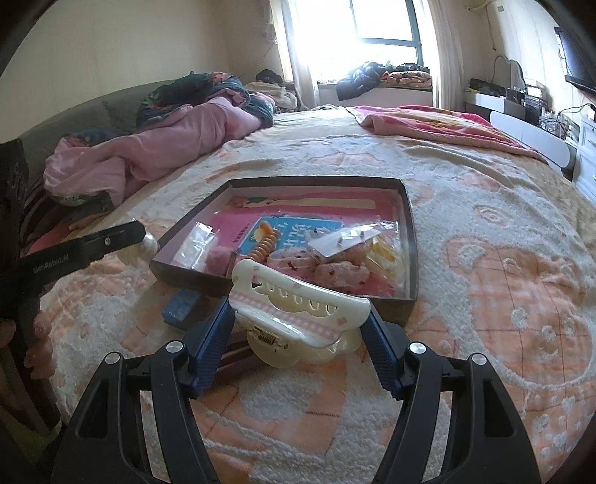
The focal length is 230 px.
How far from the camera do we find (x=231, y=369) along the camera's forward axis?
141 mm

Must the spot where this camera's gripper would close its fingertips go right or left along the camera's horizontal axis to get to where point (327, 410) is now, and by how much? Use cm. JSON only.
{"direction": "right", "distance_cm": 2.0}

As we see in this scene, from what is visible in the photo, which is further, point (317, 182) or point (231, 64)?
point (231, 64)

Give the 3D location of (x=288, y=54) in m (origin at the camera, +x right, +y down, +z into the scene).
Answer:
(-0.077, -2.142, 1.909)

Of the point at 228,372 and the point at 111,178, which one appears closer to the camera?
the point at 228,372

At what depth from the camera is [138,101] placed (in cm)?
109.8

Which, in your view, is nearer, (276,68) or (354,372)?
(354,372)

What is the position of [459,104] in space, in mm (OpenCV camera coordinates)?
(1927, -1647, 1776)

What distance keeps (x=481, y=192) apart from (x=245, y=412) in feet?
1.528

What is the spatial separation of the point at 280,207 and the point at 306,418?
0.289 m

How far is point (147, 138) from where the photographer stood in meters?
0.622

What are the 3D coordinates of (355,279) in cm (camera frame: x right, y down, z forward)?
(4.6, 2.7, 16.9)

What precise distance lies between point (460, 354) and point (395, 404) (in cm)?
6.8

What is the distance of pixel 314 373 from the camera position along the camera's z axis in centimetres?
14.7

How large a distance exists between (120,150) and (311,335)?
2.860 ft

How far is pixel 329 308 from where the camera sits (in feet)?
0.316

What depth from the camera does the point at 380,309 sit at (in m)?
0.156

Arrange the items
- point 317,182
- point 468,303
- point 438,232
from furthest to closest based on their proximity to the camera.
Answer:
point 317,182 → point 438,232 → point 468,303

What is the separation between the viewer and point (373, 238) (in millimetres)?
205

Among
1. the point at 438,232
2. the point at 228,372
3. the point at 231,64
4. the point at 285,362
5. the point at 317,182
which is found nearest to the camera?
the point at 285,362

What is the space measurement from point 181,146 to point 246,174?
0.399 m

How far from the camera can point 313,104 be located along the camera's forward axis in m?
2.250

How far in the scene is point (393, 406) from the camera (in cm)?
11.3

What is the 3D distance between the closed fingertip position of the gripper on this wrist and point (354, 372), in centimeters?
7.1

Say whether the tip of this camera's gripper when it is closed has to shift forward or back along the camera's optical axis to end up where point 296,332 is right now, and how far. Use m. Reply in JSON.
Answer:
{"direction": "back", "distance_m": 0.038}

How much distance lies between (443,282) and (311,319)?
17.1 cm

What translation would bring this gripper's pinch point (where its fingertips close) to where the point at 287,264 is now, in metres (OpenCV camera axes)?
(-0.008, -0.019, 0.070)
